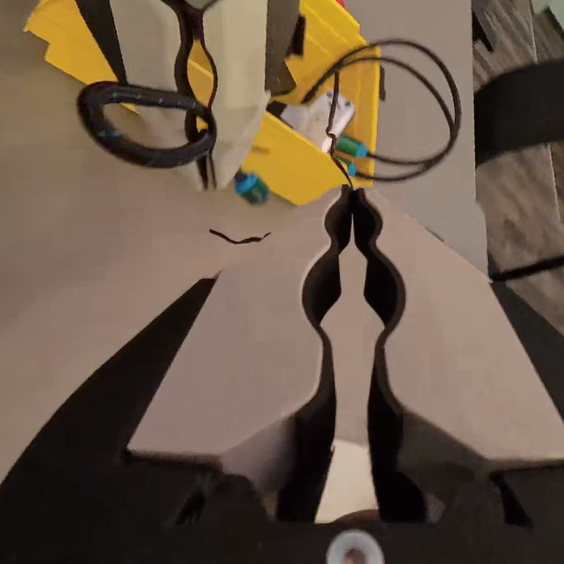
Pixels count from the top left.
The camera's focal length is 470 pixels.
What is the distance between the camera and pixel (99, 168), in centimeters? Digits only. 40.0
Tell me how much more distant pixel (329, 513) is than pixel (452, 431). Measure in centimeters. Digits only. 38.9
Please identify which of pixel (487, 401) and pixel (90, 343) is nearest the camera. pixel (487, 401)
